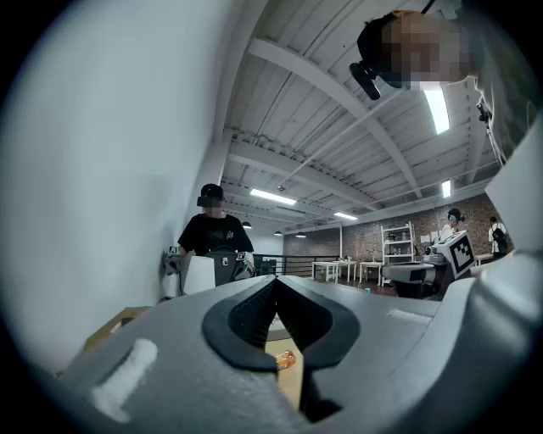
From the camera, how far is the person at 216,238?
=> The range from the camera to the person at 216,238 is 3.0ft.
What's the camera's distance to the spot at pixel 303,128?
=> The spot at pixel 303,128 is at a depth of 5.8ft.
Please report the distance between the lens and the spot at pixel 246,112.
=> The camera depth at the spot at pixel 246,112 is 5.1ft.
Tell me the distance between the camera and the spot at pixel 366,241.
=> The image puts the spot at pixel 366,241 at a depth of 13.7ft.
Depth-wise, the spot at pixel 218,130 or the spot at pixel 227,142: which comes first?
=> Of the spot at pixel 218,130 and the spot at pixel 227,142, nearest the camera position is the spot at pixel 218,130.
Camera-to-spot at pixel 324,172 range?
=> Measured from the camera, the spot at pixel 324,172 is 9.4ft away.
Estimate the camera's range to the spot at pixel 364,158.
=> From the viewpoint of this photo, the spot at pixel 364,158 is 7.1ft away.
